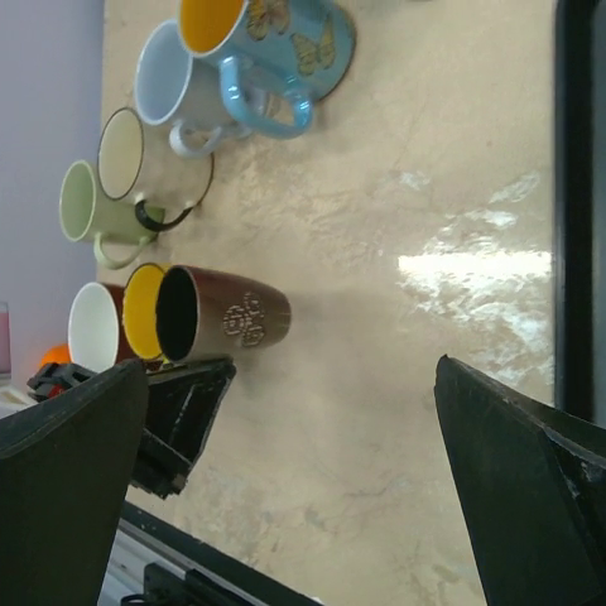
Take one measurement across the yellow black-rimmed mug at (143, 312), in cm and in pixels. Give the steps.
Actual size ≈ 8.5 cm
Endpoints: (143, 264), (143, 359)
Size in pixels = 359 - 264 = 95 px
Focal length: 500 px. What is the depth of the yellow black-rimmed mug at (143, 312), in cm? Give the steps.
Depth = focal length · actual size / size in pixels = 500 · 8.5 / 95 = 44.7 cm
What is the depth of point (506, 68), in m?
0.318
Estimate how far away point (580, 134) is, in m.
0.280
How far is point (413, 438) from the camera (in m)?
0.360
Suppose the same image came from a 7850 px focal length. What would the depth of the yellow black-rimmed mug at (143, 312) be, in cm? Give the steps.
Depth = focal length · actual size / size in pixels = 7850 · 8.5 / 95 = 702.4 cm
